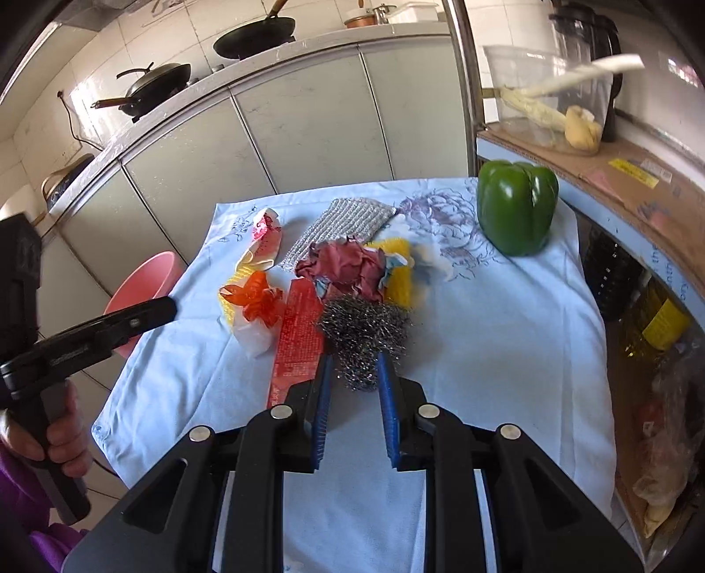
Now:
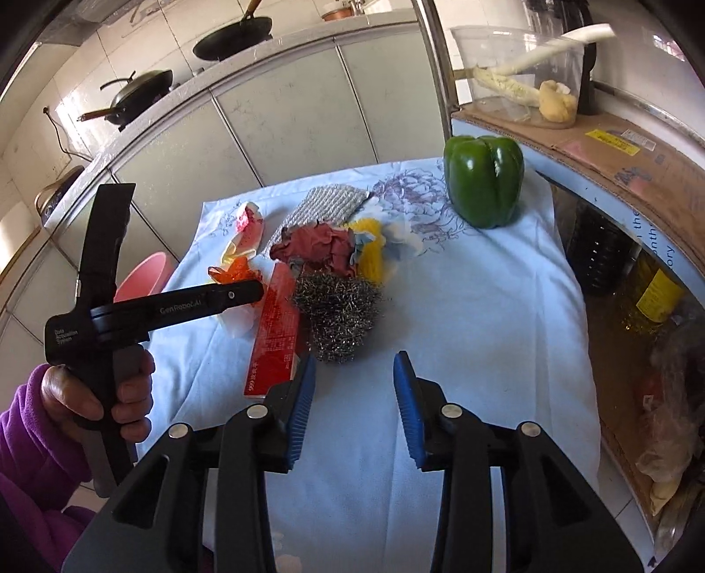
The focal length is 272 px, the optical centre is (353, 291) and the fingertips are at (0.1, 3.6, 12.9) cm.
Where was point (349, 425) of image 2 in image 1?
[375, 455]
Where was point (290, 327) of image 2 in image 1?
[314, 351]
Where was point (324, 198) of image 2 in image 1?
[349, 211]
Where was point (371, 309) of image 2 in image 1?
[401, 335]
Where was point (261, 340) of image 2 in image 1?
[282, 363]
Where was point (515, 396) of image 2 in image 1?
[542, 430]
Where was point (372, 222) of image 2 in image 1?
[402, 243]
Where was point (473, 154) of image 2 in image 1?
[512, 181]
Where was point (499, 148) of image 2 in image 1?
[538, 177]
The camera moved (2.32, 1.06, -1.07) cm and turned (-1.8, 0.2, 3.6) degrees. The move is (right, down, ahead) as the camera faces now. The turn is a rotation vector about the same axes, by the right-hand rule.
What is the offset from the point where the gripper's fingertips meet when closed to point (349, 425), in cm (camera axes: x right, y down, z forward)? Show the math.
In image 1: (375, 455)
Lens distortion: too large to triangulate
Depth by eye: about 16.5 cm
Right of the camera: about -0.3 cm
Down from the camera: about 8.9 cm
Offset = (right, down, depth) - fingertips = (-0.3, 8.9, 16.5) - (0.1, 3.6, 12.9) = (-0.4, 5.3, 3.6) cm
Would closing now pinch that exact spot? no
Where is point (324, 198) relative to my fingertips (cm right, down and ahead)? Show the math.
In image 1: (349, 211)
Lens distortion: small
Corrected for the turn = (349, 211) rotated by (1.8, -0.2, -3.6) degrees = (343, 202)
Shift in x = 343 - 324 = 19 px
Pixels from centre = 343 - 353 = -10 px
Depth = (focal length * move right - pixels from centre * move ahead) / shift = (272 * 2.32 - (-10) * (-1.07)) / 19 = (631.04 - 10.7) / 19 = 620.34 / 19 = 32.6 cm
Right of the camera: about -3.6 cm
Down from the camera: about -11.7 cm
Offset = (right, down, depth) - fingertips = (-3.6, -11.7, 32.6) - (0.1, 3.6, 12.9) = (-3.7, -15.3, 19.7) cm
Would closing now pinch that exact spot? no
